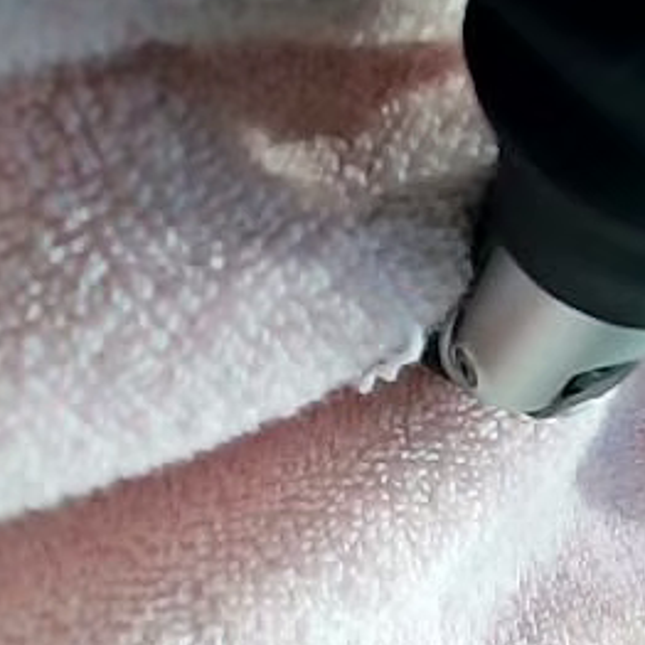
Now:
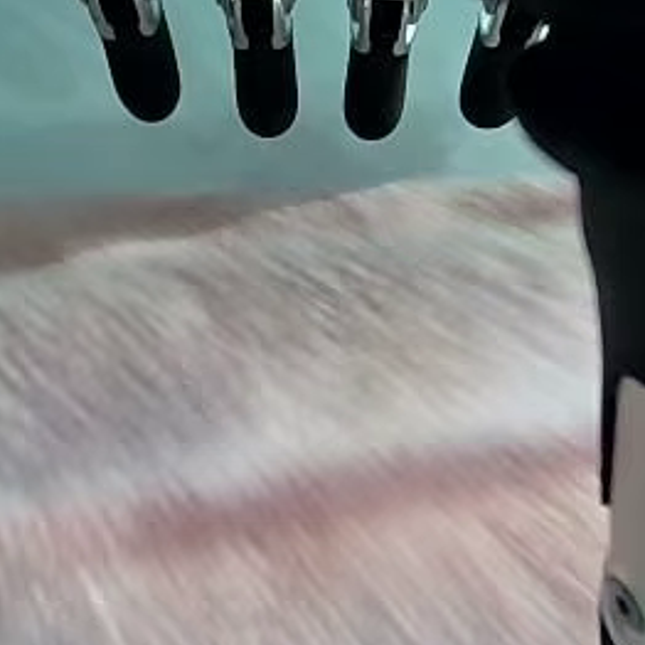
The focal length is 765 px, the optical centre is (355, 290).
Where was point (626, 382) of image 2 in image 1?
on the gripper
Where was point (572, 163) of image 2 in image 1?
on the gripper
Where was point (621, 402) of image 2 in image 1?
on the gripper
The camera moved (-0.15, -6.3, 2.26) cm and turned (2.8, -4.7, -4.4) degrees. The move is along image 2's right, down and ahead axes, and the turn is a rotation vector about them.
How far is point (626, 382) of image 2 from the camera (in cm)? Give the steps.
Match in image 1: it moves with the camera, so can't triangulate
Depth by eye ≈ 7.8 cm
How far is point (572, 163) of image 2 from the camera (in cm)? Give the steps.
Match in image 1: it moves with the camera, so can't triangulate
Depth by eye ≈ 6.5 cm
